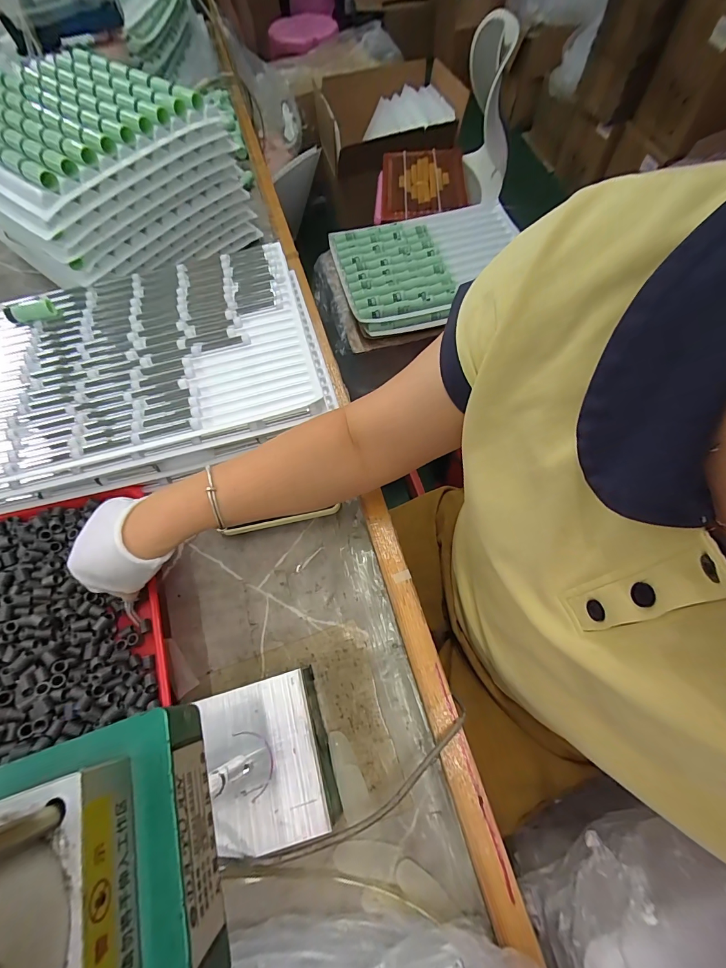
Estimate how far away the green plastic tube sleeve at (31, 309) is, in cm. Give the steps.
Edges: (5, 317), (56, 307)
Physical span ≈ 6.9 cm
Span in the image = √((56 − 5)² + (317 − 307)²) = 52 px
Focal length ≈ 380 px
Depth = focal length × physical span ÷ span in the image = 380 × 6.9 ÷ 52 = 50.4 cm
